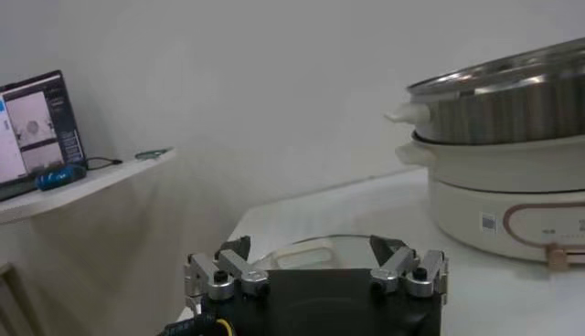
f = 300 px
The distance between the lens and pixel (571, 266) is 32.0 cm.
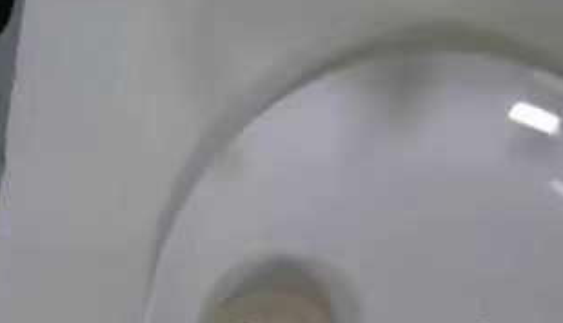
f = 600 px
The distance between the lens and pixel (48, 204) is 34.7 cm.
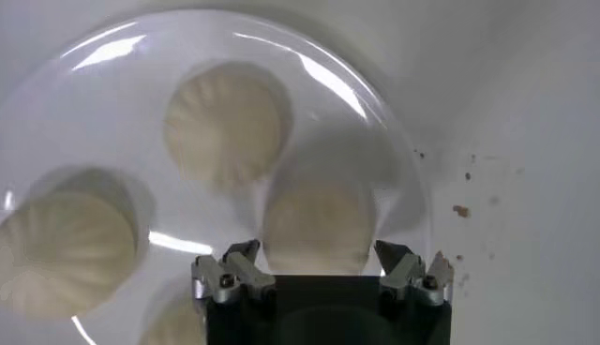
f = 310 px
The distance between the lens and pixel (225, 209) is 23.3 cm.
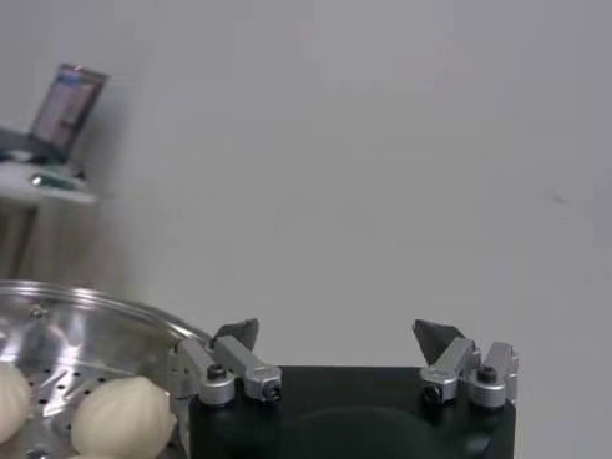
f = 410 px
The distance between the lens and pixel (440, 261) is 44.9 cm.
